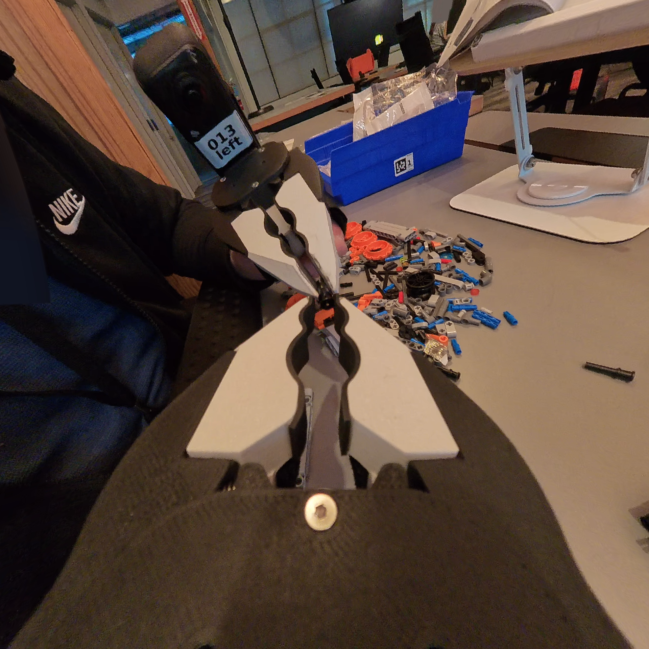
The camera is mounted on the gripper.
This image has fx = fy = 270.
3D dist pixel 443,257 to pixel 332,265: 23.4 cm
pixel 626,367 depth estimate: 19.0 cm
camera-to-pixel 332,265 distance: 16.1 cm
pixel 284,416 z-depth: 7.1 cm
